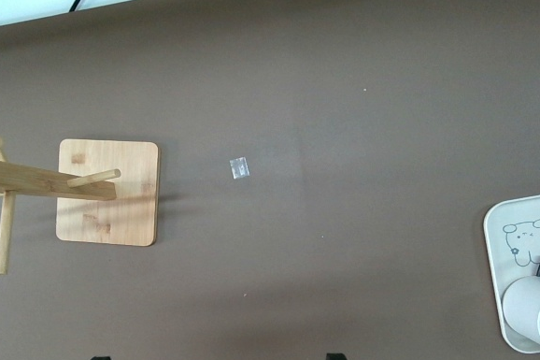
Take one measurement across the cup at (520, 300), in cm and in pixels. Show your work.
True size ≈ 7.7 cm
Edges: (520, 279), (520, 335)
Apparent size = 335 − 279 = 56 px
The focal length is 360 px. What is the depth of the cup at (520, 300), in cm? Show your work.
Depth = focal length × true size ÷ apparent size = 360 × 7.7 ÷ 56 = 49.5 cm
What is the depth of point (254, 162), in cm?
55.0
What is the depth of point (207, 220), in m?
0.559
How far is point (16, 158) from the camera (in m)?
0.589
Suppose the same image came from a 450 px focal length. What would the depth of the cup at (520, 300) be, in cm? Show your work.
Depth = focal length × true size ÷ apparent size = 450 × 7.7 ÷ 56 = 61.9 cm
